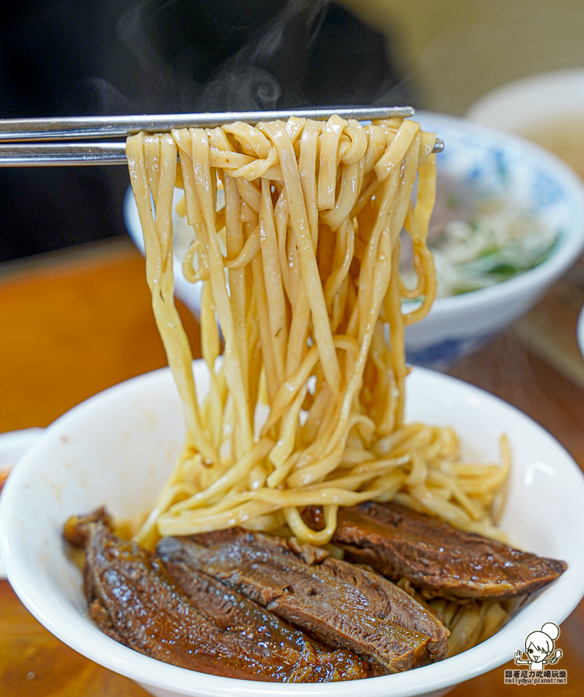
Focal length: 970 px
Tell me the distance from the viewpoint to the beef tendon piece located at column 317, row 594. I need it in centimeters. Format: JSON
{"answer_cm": 24.4}
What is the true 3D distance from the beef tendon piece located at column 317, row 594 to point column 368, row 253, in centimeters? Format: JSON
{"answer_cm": 8.9}
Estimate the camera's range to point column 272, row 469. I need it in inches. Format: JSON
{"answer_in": 11.0}
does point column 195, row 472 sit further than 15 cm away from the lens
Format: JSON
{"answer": true}
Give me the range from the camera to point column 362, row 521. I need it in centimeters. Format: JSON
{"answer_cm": 26.6}
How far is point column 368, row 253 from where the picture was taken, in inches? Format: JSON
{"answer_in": 10.1}
